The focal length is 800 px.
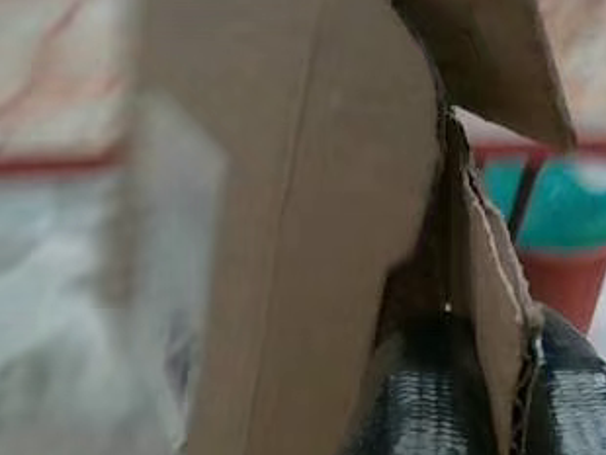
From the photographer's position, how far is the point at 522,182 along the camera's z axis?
2.949ft

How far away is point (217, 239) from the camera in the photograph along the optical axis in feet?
0.508

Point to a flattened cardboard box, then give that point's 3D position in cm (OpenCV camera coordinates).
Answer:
(300, 200), at (0.0, -0.4, 11.3)

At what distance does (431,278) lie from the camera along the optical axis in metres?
0.093

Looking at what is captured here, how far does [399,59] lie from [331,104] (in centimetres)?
1.7

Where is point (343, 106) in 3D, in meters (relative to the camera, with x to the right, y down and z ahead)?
(0.005, -0.015, 0.101)

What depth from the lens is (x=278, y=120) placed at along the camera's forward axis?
0.122 m

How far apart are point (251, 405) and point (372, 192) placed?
0.165 feet

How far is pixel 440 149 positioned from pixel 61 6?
3.046 ft

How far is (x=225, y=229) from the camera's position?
149mm

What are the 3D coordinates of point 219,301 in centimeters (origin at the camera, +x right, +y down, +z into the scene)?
(-1.5, 1.4, 15.2)

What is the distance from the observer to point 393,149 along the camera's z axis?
93mm

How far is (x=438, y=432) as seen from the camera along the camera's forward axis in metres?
0.063

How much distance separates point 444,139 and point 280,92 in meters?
0.041

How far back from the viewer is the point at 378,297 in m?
0.101
